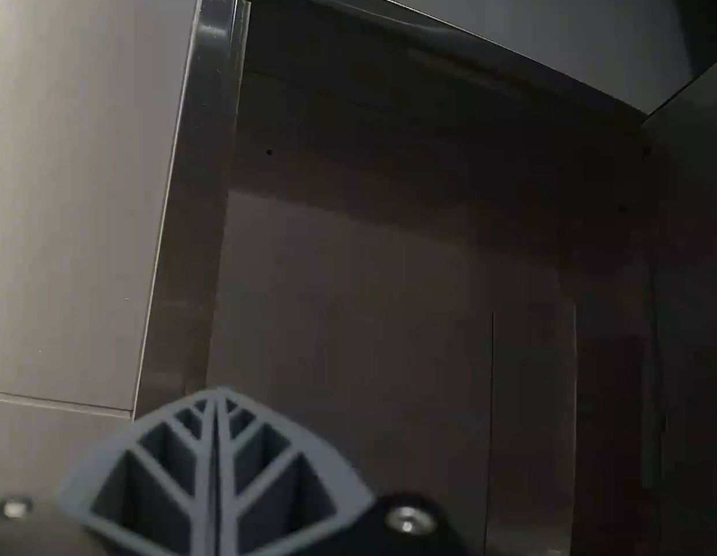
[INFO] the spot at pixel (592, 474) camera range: 53.0 cm
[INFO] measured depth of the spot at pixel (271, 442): 11.0 cm
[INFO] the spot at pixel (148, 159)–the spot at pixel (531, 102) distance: 33.0 cm
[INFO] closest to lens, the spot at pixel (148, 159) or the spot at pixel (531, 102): the spot at pixel (148, 159)
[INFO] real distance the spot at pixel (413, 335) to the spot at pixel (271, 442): 37.7 cm
